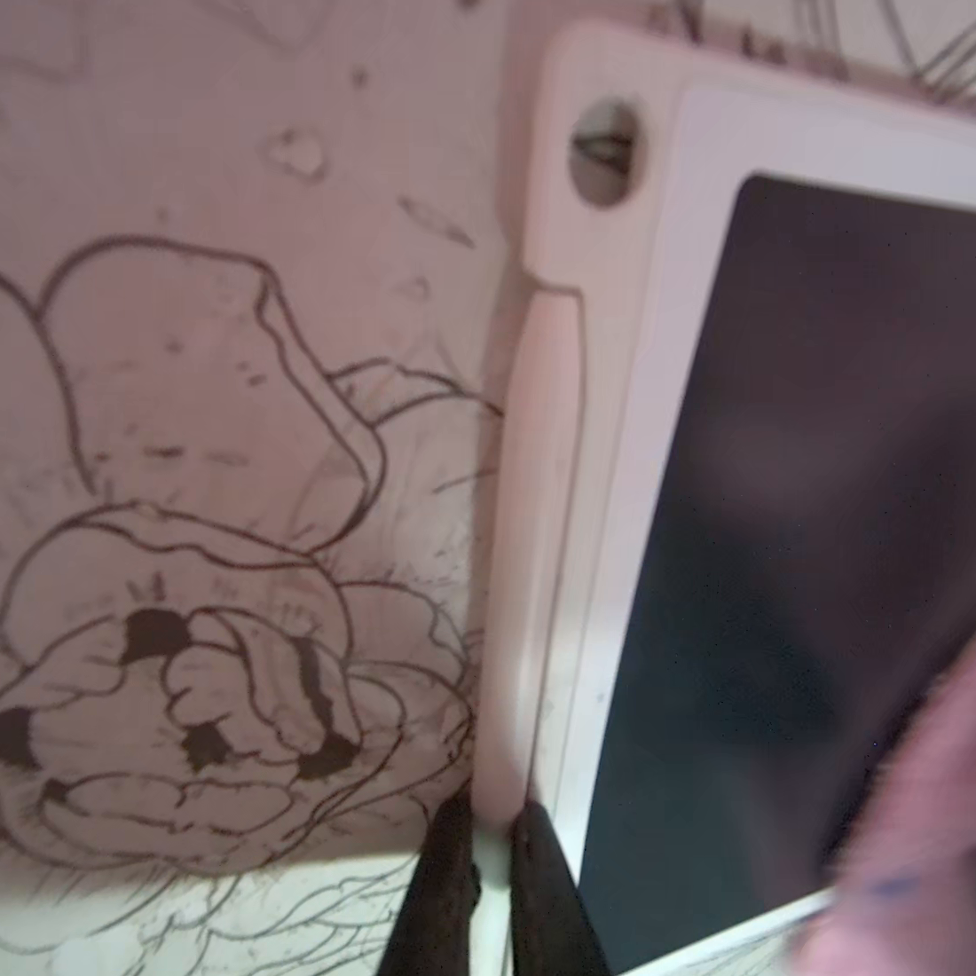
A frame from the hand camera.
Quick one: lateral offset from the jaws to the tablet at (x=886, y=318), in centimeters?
4.8cm right
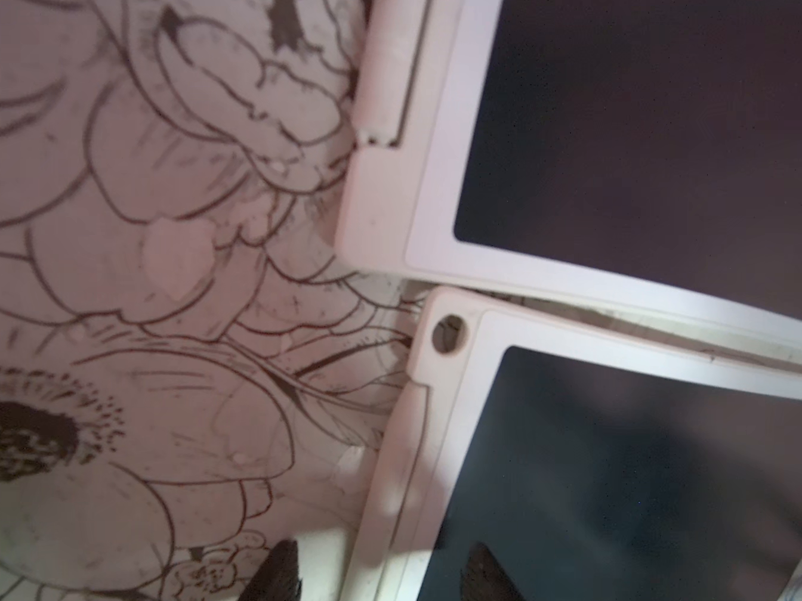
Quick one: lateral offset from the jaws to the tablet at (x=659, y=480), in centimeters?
8.6cm right
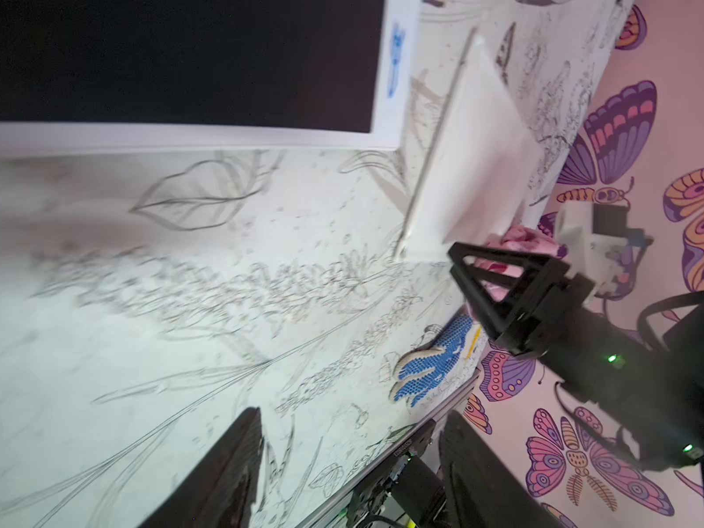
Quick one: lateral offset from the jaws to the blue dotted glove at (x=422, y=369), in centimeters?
8.0cm right
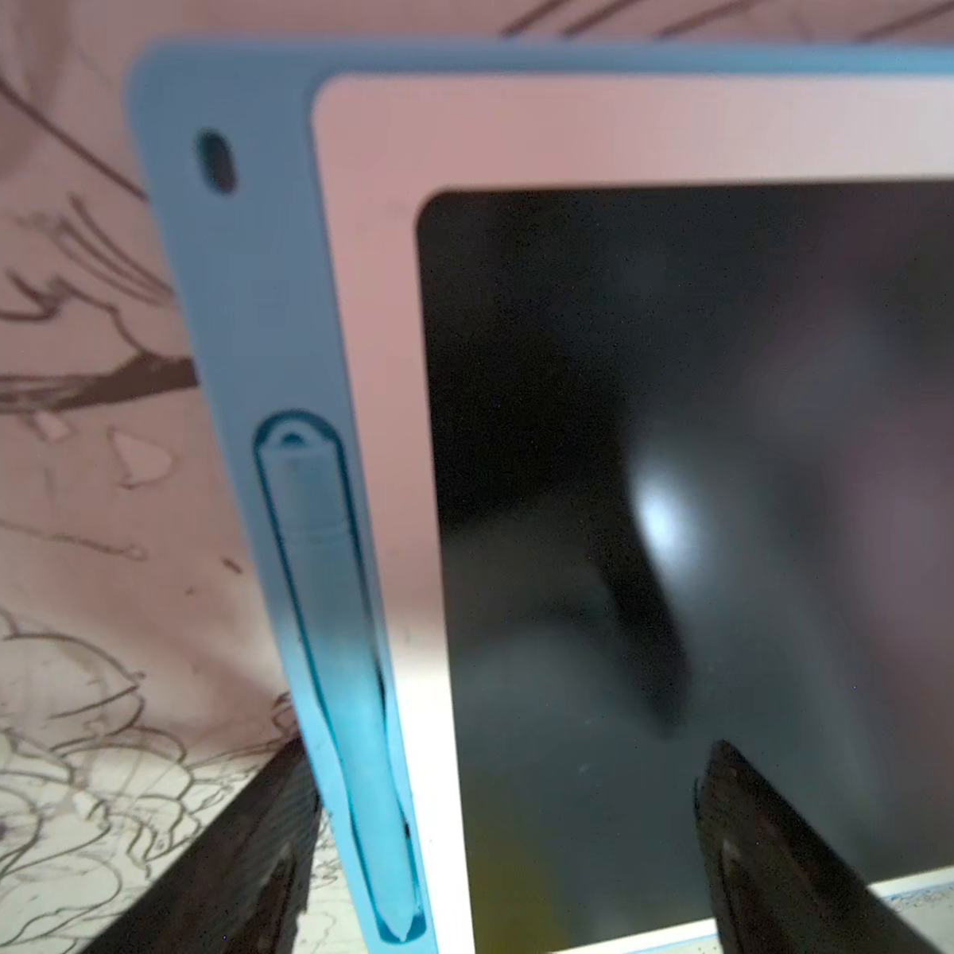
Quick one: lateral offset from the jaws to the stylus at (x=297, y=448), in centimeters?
2.5cm left
